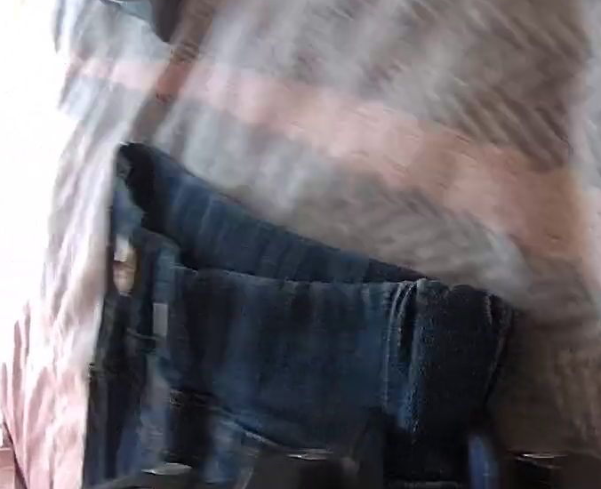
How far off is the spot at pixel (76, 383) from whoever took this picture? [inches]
23.4 in.
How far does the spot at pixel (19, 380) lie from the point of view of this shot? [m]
0.976 m.
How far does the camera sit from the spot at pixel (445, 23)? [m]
0.180 m.
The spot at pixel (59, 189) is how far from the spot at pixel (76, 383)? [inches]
8.3 in.
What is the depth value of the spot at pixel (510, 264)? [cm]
16.2 cm.
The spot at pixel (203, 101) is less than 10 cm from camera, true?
No.
